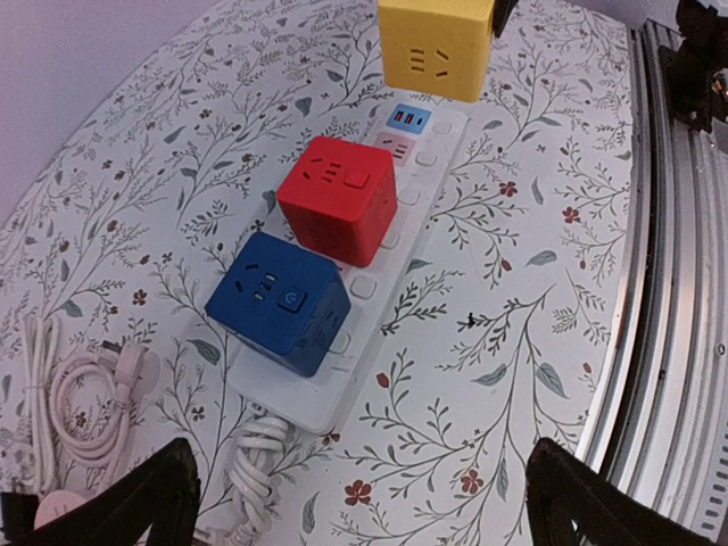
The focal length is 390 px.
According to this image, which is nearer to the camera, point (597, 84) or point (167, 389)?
point (167, 389)

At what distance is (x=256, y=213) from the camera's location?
342 millimetres

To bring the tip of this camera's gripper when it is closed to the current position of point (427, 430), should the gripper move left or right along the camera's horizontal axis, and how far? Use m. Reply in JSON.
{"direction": "right", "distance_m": 0.045}

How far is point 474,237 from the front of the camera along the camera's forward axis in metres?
0.310

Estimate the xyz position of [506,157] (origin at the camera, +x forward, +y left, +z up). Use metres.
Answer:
(0.345, -0.140, 0.106)

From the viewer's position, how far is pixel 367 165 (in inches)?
9.34

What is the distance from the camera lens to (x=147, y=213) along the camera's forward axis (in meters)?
0.358

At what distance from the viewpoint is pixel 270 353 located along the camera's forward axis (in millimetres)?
196

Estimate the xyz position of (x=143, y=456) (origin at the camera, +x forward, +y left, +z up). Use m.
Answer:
(0.252, 0.173, -0.151)

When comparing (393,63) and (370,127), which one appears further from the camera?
(370,127)

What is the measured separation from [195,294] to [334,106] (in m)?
0.243

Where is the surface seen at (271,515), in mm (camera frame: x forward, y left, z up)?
(230, 63, -175)

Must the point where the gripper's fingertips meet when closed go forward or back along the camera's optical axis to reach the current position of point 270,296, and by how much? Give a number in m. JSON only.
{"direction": "forward", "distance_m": 0.113}

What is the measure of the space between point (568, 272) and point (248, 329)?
24.9 centimetres

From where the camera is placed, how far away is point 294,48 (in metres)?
0.462

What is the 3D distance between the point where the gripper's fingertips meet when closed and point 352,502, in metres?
0.175

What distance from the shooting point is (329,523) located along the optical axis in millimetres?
225

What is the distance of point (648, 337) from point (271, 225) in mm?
341

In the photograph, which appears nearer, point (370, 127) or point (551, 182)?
point (551, 182)

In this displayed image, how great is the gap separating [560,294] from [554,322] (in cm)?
2.5

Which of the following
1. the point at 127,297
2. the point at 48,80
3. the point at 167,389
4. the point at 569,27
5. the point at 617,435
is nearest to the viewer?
the point at 617,435

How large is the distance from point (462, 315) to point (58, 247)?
0.436 metres

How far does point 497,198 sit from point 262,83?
1.023 feet

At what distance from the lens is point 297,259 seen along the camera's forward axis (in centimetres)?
21.4

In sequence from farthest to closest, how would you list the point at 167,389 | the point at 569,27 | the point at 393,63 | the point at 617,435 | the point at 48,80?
the point at 569,27 > the point at 48,80 > the point at 167,389 > the point at 617,435 > the point at 393,63

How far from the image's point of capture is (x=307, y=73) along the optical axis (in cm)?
43.1

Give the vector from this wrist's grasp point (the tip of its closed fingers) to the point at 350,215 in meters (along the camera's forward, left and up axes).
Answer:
(0.130, 0.006, 0.082)
